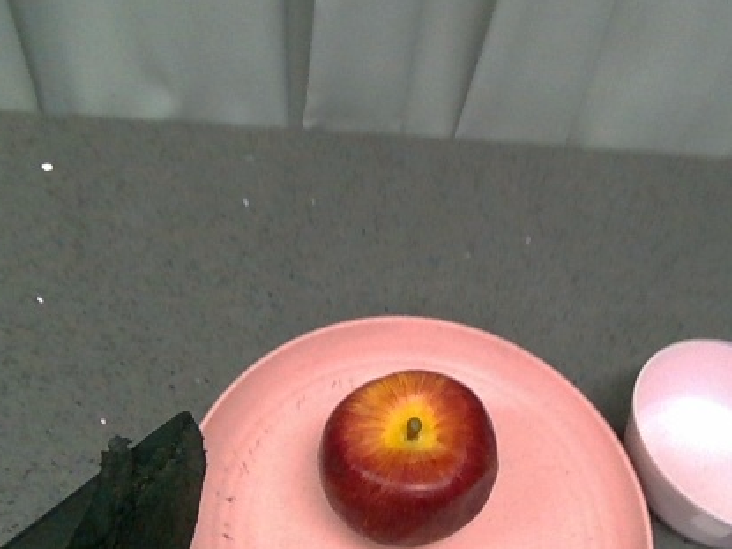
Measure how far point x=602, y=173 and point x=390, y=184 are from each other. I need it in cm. 18.8cm
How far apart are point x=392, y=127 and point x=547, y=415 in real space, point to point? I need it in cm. 30.1cm
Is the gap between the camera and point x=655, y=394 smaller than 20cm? Nope
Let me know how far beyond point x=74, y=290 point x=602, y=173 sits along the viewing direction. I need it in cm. 15.3cm
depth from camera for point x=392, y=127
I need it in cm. 59.2cm
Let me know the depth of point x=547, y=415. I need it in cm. 38.0cm
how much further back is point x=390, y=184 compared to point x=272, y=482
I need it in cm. 19.7cm
